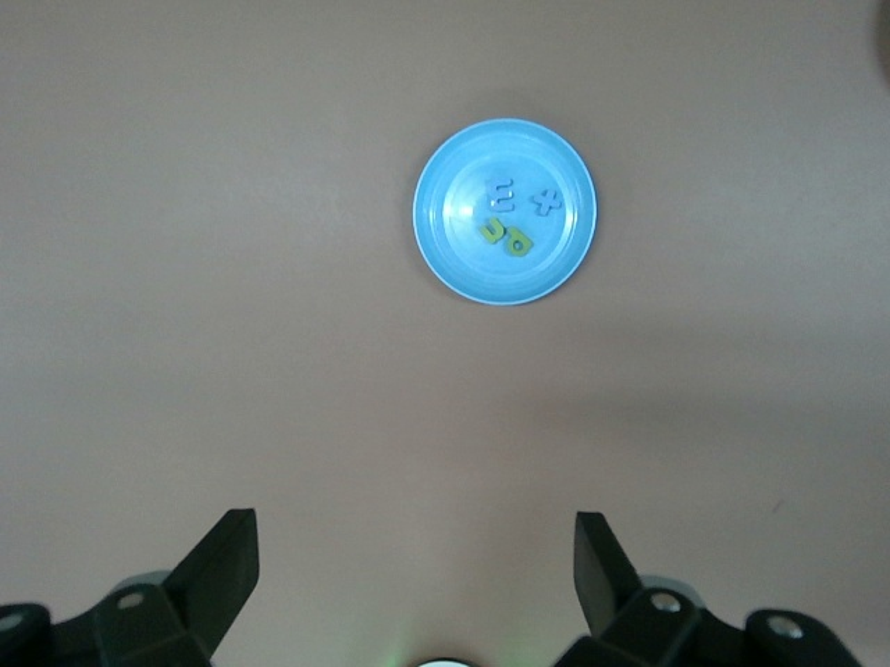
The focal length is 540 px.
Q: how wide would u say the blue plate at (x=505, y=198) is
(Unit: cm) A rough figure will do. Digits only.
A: 20
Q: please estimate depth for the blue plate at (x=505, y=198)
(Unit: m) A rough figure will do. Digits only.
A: 0.60
